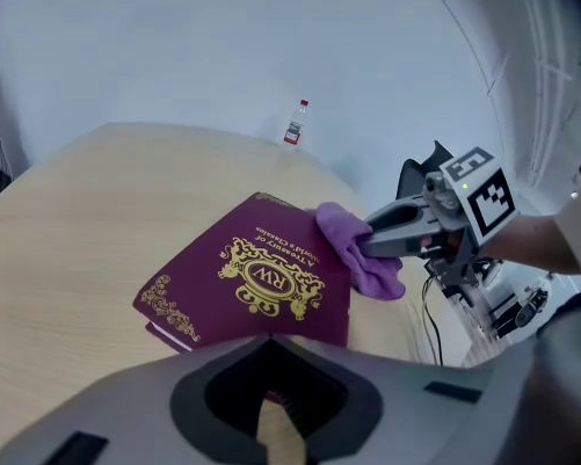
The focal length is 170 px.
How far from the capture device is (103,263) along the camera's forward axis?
12.2 centimetres

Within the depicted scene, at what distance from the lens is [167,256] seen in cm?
16.5

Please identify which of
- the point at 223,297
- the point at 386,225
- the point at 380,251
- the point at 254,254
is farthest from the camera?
the point at 386,225

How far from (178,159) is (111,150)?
201 mm

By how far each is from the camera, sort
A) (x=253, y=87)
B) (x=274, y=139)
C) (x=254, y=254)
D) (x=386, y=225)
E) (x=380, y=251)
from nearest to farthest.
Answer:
1. (x=254, y=254)
2. (x=380, y=251)
3. (x=386, y=225)
4. (x=253, y=87)
5. (x=274, y=139)

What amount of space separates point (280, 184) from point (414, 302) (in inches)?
15.11

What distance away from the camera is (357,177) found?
1.153 metres

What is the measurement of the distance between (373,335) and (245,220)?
0.215 m

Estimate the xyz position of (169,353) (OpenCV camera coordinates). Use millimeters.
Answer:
(-94, 96, 100)

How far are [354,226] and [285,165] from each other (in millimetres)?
436

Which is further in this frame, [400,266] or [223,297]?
[400,266]

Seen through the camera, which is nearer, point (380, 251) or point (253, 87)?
point (380, 251)

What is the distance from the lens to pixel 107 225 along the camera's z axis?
0.155 meters

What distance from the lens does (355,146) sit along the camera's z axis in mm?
1001

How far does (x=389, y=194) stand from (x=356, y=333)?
1.433 meters

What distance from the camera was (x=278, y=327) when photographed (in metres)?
0.126

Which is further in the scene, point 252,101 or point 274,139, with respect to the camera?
point 274,139

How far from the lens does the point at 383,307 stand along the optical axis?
240 millimetres

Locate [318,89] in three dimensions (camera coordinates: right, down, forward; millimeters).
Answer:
(155, -695, 740)

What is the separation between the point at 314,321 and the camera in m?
0.135

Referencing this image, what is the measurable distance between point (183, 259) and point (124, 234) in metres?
0.120

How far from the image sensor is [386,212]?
240mm

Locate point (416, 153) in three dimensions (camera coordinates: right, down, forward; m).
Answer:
(0.979, -0.609, 1.180)
